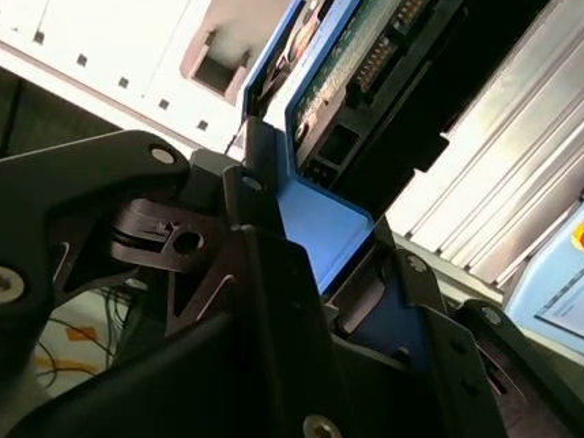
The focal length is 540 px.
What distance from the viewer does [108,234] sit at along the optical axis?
0.334 feet

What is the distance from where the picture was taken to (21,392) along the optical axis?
68 mm

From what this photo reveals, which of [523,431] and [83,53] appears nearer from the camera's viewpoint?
[523,431]

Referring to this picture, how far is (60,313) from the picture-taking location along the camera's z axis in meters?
1.502

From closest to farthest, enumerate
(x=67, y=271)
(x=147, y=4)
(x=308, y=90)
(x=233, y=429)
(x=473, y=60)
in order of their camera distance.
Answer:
1. (x=233, y=429)
2. (x=67, y=271)
3. (x=473, y=60)
4. (x=308, y=90)
5. (x=147, y=4)

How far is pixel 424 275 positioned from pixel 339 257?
0.89 inches

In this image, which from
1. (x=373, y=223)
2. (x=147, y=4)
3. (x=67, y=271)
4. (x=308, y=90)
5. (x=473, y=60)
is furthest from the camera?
(x=147, y=4)

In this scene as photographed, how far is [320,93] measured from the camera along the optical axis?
147 millimetres

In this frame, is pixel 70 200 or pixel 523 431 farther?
pixel 523 431

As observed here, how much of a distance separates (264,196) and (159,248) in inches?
0.98

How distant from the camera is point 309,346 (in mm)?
79

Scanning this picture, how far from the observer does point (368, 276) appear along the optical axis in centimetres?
13.3

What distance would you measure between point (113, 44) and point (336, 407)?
0.453 metres

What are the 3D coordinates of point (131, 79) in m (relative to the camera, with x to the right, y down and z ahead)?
(-0.144, -0.125, 0.474)

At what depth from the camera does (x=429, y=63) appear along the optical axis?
0.384ft

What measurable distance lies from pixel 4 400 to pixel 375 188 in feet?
0.305

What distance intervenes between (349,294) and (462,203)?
1.454 feet

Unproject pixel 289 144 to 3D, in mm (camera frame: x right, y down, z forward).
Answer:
(-1, -20, 144)

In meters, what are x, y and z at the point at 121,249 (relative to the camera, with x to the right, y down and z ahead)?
(-0.033, 0.006, 0.103)

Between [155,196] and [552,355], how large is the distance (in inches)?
79.27

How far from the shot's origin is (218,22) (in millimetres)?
443

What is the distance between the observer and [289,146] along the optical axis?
14.4 cm
